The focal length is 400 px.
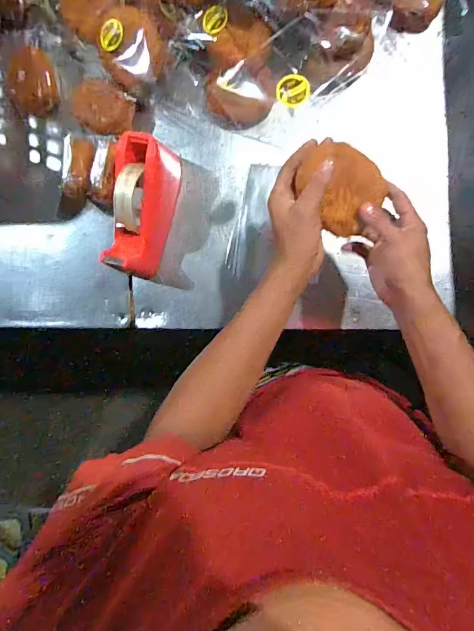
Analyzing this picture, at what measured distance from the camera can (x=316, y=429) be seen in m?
0.425

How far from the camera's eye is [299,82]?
0.415 meters

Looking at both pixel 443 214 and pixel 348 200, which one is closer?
pixel 348 200

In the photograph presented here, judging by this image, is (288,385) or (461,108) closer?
(288,385)

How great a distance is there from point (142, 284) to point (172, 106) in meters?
0.292

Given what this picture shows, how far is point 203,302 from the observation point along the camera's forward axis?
0.677 meters

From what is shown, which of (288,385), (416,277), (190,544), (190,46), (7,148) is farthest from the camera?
(7,148)

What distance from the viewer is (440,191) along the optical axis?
2.123 feet

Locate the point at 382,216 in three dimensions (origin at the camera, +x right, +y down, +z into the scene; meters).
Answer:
(0.166, -0.112, 0.459)

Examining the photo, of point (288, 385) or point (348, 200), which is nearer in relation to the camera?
point (348, 200)

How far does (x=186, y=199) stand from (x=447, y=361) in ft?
1.506

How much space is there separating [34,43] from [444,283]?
772 mm

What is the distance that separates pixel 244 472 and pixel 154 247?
1.420 feet

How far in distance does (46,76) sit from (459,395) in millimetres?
755

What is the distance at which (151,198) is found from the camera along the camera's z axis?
1.972ft

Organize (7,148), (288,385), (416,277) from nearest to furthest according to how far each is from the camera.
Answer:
1. (416,277)
2. (288,385)
3. (7,148)

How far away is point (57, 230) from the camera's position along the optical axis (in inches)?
27.38

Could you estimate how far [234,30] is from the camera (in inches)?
22.19

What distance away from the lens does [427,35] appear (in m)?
0.617

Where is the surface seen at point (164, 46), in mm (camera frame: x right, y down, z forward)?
(-107, -400, 598)

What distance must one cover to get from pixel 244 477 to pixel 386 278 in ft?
0.925

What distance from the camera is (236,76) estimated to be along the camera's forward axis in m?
0.591

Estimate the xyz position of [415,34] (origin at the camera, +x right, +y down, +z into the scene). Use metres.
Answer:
(0.271, -0.428, 0.614)
